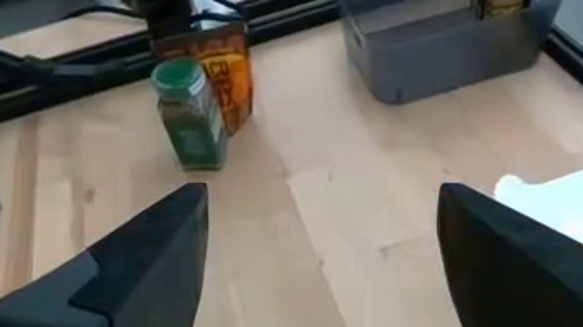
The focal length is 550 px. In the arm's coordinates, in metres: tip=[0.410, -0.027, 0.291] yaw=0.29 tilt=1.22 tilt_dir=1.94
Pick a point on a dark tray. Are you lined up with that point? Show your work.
Dark tray: pixel (437, 49)
Going straight down, the gripper lands: below the picture
Gap right in the picture ≈ 0.094 m
Gap up in the picture ≈ 0.344 m
Picture right, in the arm's axes = (cos(yaw), sin(yaw)) = (cos(0.29), sin(0.29)) = (0.958, 0.286)
Picture up, in the arm's axes = (-sin(yaw), cos(yaw)) = (-0.286, 0.958)
Move = gap right · picture right + gap up · picture up = 0.094 · (0.958, 0.286) + 0.344 · (-0.286, 0.958) = (-0.008, 0.356) m
Target = tip + move = (0.410, -0.027) + (-0.008, 0.356) = (0.402, 0.329) m
Length of the move = √((-0.008)² + 0.356²) = 0.356 m
Lined up (within 0.02 m)? 0.356 ≥ 0.02, so no
